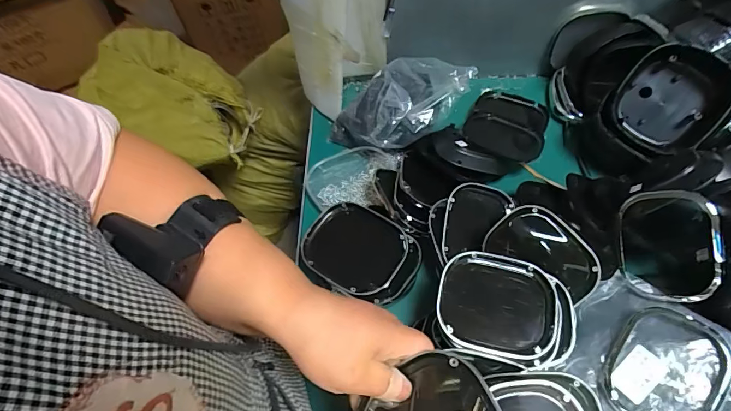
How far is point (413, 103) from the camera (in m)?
0.63
